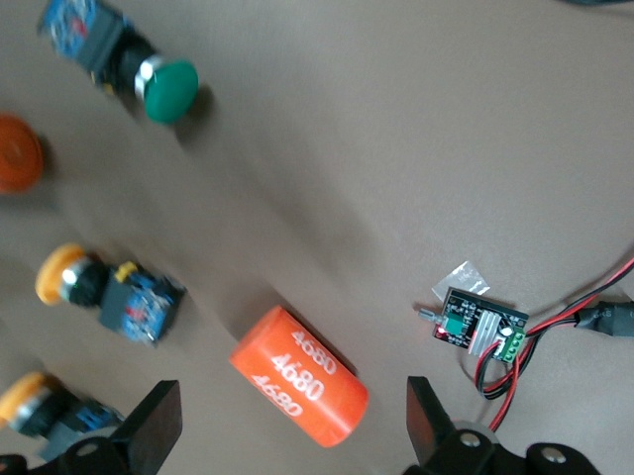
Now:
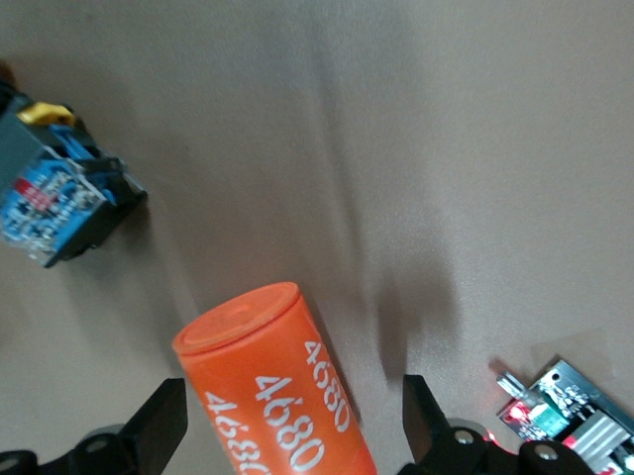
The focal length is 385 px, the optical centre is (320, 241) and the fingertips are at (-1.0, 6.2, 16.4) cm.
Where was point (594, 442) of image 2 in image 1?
[486, 328]
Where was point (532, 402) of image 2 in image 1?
[440, 320]
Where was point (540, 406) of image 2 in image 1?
[445, 320]
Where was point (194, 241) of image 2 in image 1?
[221, 304]
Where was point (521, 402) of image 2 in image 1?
[437, 322]
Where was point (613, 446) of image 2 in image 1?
[496, 326]
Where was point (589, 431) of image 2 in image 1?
[481, 323]
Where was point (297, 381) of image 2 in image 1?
[294, 354]
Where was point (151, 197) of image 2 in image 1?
[189, 290]
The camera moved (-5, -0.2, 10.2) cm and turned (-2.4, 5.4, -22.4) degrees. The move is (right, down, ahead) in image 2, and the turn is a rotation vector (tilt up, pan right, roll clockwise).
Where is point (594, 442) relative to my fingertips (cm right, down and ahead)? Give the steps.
Match in image 1: (486, 328)
Lens distortion: small
Corrected for the turn = (486, 328) rotated by (2.4, -5.4, 22.4) degrees = (404, 357)
Disparity in x = 404 − 594 = -190 px
Pixels from centre = 404 − 320 = 84 px
Depth = (focal length × move right − pixels from centre × move ahead) / disparity = (385 × (-5) − 84 × 10.2) / (-190) = (-1925 − 856.8) / (-190) = -2781.8 / (-190) = 14.6 cm
Right of the camera = (x − centre x) × depth / focal length = (594 − 320) × 14.6 / 385 = 10.4 cm
Down from the camera = (y − centre y) × depth / focal length = (442 − 241) × 14.6 / 385 = 7.6 cm
Offset = (right, down, depth) − fingertips = (10.4, 7.6, 14.6) − (-1.0, 6.2, 16.4) = (11.4, 1.4, -1.8) cm
Would the fingertips close on that exact spot? no
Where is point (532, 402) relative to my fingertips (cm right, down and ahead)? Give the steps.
Match in image 1: (440, 320)
Lens distortion: small
Corrected for the turn = (440, 320) rotated by (2.4, -5.4, 22.4) degrees = (367, 334)
Disparity in x = 367 − 532 = -165 px
Pixels from centre = 367 − 320 = 47 px
Depth = (focal length × move right − pixels from centre × move ahead) / disparity = (385 × (-5) − 47 × 10.2) / (-165) = (-1925 − 479.4) / (-165) = -2404.4 / (-165) = 14.6 cm
Right of the camera = (x − centre x) × depth / focal length = (532 − 320) × 14.6 / 385 = 8.0 cm
Down from the camera = (y − centre y) × depth / focal length = (402 − 241) × 14.6 / 385 = 6.1 cm
Offset = (right, down, depth) − fingertips = (8.0, 6.1, 14.6) − (-1.0, 6.2, 16.4) = (9.0, -0.1, -1.8) cm
Would the fingertips close on that exact spot? no
